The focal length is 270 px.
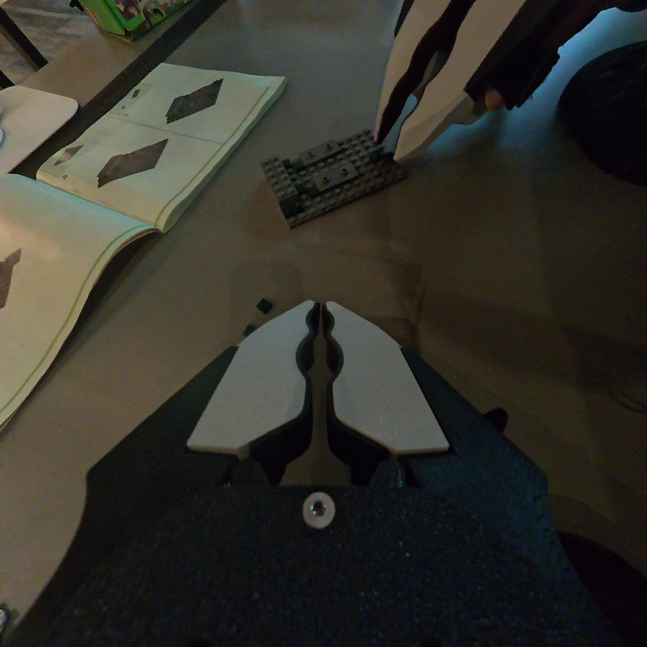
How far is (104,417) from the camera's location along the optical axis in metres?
0.169

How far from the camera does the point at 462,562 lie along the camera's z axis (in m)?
0.043

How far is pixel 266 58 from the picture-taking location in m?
0.297

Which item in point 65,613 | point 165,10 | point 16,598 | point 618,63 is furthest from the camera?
point 165,10

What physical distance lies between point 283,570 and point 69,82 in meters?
0.555

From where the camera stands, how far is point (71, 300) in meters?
0.191

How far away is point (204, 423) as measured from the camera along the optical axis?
0.068 meters

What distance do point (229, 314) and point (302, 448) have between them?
130 mm

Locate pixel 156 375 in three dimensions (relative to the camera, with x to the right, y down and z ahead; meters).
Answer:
(-0.108, 0.034, 0.175)

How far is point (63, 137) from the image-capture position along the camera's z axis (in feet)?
0.976

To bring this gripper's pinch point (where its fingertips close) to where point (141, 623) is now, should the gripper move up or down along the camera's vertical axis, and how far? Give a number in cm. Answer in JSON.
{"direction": "down", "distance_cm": 5.0}

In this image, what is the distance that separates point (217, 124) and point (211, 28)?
0.669 ft

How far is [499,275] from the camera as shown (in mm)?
167

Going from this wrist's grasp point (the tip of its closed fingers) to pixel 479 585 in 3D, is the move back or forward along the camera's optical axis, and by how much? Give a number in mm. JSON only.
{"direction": "back", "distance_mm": 103}

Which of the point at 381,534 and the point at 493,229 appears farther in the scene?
the point at 493,229

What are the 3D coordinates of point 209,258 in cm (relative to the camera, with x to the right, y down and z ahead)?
(-8.6, -4.9, 20.5)

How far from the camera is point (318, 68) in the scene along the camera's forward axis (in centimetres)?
27.6

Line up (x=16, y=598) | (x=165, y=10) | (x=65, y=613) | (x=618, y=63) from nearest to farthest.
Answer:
(x=65, y=613) → (x=16, y=598) → (x=618, y=63) → (x=165, y=10)

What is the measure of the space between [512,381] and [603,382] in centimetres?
4.2

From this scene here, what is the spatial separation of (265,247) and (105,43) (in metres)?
0.448

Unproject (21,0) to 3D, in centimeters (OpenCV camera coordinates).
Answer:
(-293.1, -313.1, 263.4)

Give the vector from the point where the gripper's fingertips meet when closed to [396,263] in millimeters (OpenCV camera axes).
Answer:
(50, -31, 37)

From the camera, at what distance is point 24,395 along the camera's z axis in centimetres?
17.9

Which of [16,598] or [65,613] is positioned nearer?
[65,613]

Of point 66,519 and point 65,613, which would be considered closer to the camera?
point 65,613

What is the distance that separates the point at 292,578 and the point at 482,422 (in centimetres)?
5.6

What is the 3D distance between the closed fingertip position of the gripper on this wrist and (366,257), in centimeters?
6.3
